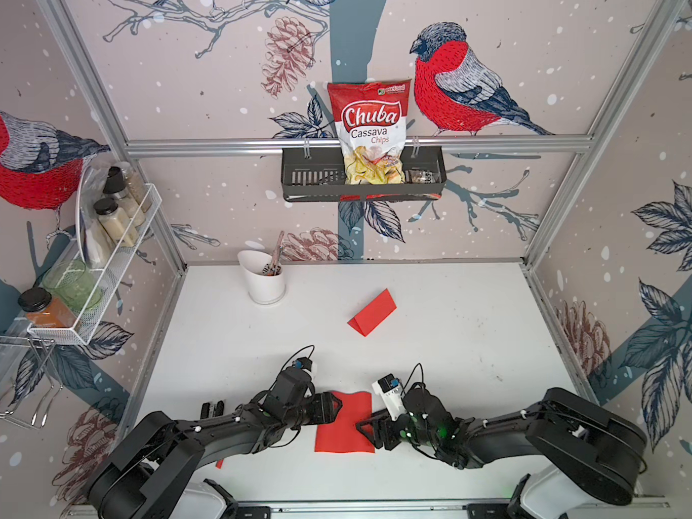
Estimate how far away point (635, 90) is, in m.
0.83
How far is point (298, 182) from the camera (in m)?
0.94
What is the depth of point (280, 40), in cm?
80.2
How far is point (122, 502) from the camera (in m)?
0.43
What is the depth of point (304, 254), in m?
1.26
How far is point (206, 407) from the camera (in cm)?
89.4
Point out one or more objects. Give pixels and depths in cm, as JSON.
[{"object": "white wire spice rack", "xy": [115, 206], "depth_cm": 77.1}, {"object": "white utensil cup", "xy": [262, 288], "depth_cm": 109.1}, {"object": "green contents glass jar", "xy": [76, 288], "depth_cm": 67.5}, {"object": "Chuba cassava chips bag", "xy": [371, 117], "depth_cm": 81.5}, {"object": "orange spice jar", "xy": [44, 309], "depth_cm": 60.5}, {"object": "wooden utensil in cup", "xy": [274, 268], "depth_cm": 111.1}]
